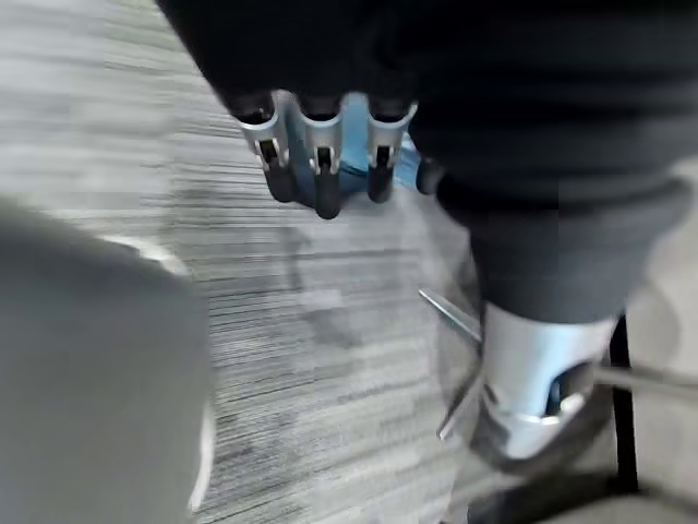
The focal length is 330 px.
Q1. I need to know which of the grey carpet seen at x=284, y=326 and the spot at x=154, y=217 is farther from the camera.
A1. The grey carpet seen at x=284, y=326

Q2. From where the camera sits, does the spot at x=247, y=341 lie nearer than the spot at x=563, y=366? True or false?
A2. False

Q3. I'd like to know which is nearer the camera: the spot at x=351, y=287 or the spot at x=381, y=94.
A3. The spot at x=381, y=94

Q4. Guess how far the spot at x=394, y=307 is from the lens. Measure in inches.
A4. 27.4 inches

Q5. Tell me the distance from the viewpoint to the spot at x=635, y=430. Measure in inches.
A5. 35.0 inches

